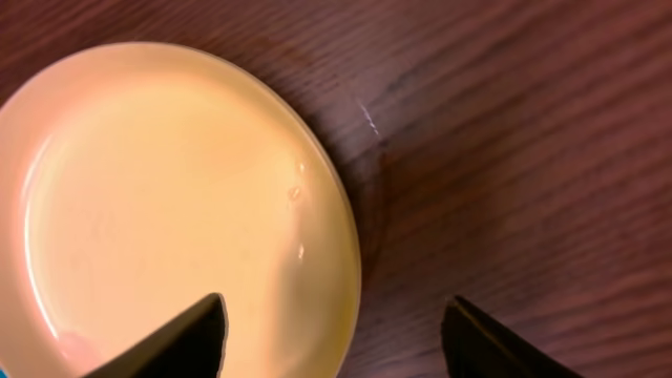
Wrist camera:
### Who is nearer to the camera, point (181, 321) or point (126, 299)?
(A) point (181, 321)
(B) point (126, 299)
A

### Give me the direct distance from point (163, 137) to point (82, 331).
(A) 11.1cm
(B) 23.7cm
A

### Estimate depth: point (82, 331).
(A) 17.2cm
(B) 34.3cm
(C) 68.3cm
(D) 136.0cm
A

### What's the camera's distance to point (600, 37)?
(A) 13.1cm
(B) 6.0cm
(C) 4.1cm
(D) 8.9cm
A

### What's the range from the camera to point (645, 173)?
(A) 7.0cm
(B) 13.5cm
B

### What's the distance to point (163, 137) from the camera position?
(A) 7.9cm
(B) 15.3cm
B

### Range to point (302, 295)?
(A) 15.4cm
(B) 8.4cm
A

